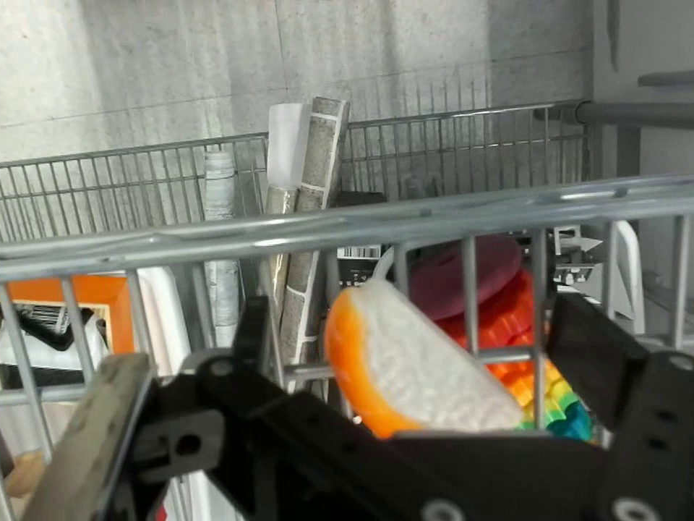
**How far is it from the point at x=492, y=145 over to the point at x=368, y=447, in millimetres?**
742 mm

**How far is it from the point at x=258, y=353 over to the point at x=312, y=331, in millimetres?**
608 mm

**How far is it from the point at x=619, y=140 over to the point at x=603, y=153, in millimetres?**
39 mm

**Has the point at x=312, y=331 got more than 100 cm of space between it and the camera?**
No

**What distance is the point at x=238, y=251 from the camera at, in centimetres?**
15.9 cm

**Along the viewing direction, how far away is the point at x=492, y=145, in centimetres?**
77.0 cm

